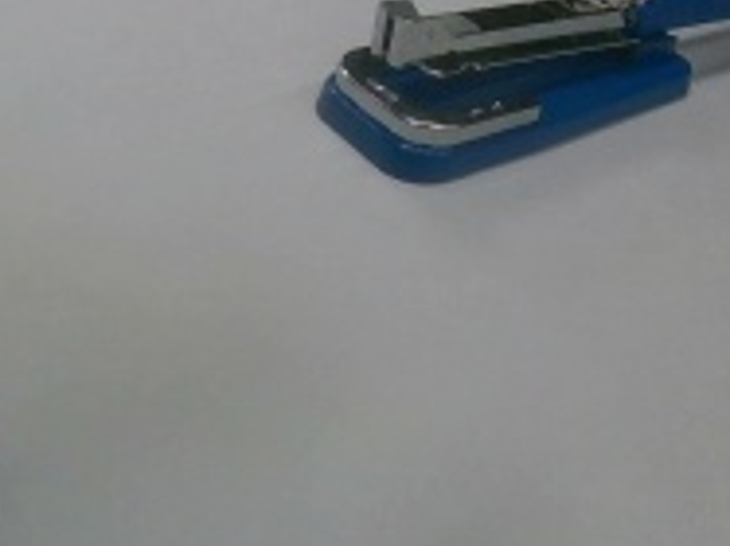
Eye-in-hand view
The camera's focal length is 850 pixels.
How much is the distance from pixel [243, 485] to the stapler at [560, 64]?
18.4 centimetres
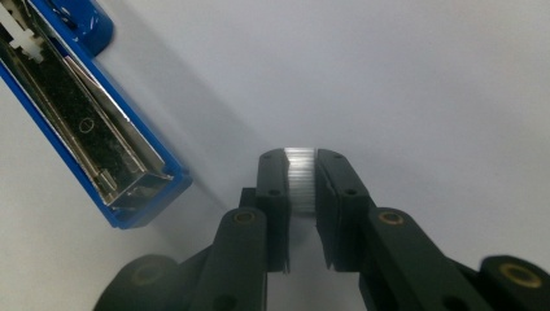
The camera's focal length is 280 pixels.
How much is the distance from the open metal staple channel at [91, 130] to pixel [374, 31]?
11.4 centimetres
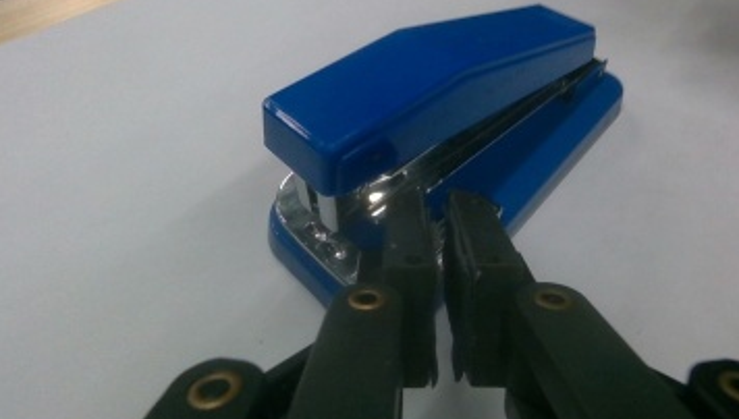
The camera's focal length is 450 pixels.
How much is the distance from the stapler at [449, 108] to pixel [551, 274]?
6.2 centimetres
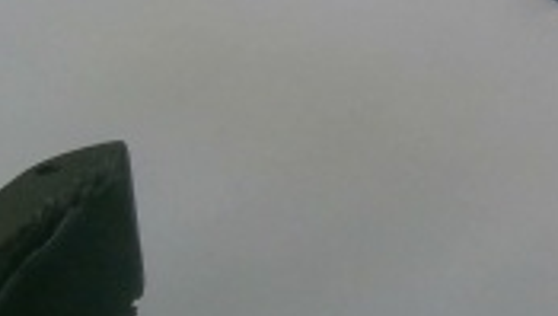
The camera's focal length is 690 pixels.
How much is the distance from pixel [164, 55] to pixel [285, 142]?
6.7 centimetres
